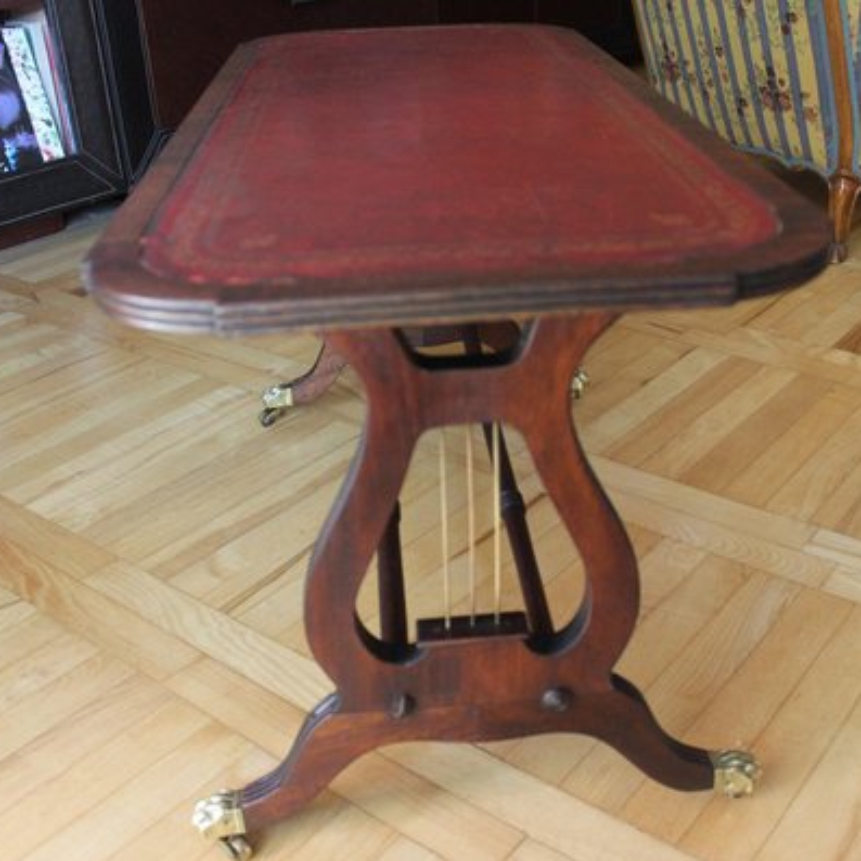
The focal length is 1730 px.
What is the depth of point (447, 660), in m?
1.556
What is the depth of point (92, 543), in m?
1.983
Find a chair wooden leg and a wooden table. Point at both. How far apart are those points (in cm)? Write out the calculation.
Chair wooden leg: at (842, 211), depth ≈ 272.2 cm
Wooden table: at (471, 248), depth ≈ 138.3 cm
Gap in the image plane ≈ 62.8 cm
Depth gap = 272.2 − 138.3 = 133.9 cm
Straight-line distance = √(gap in the image plane² + depth gap²) = √(62.8² + 133.9²) = 147.9 cm
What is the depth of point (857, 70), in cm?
257.8
